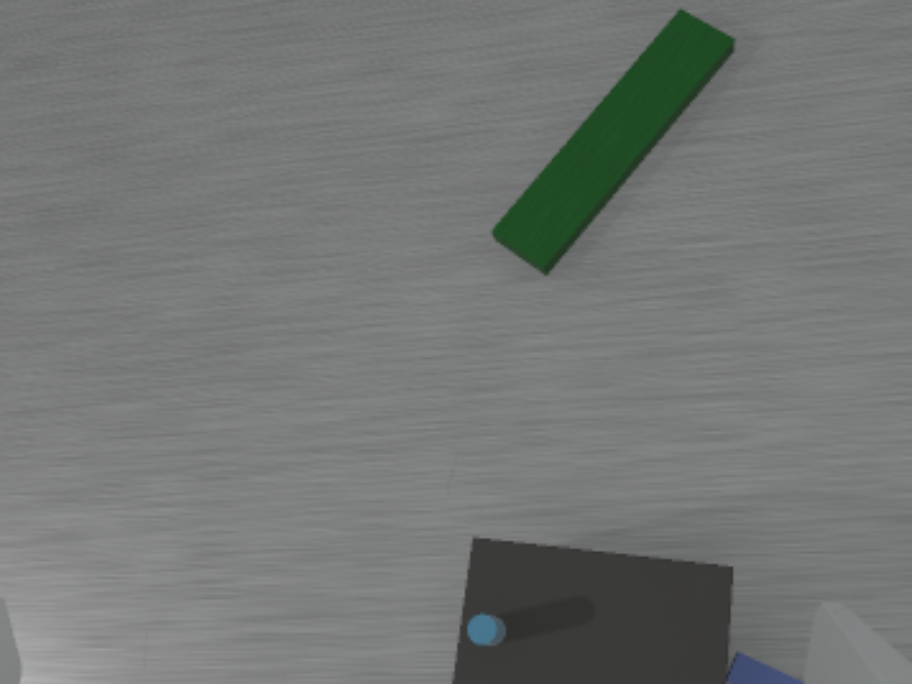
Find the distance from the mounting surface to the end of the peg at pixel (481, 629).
1.9 centimeters
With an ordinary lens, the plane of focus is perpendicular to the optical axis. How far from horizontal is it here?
23 degrees
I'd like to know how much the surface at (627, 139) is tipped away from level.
1 degree
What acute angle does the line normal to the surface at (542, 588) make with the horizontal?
90 degrees
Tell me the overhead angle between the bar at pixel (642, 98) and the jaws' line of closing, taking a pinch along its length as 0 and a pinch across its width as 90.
51 degrees
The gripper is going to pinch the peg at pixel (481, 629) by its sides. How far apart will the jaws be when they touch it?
1.0 centimeters
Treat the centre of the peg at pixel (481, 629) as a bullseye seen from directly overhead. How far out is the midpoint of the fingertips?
3.1 centimeters
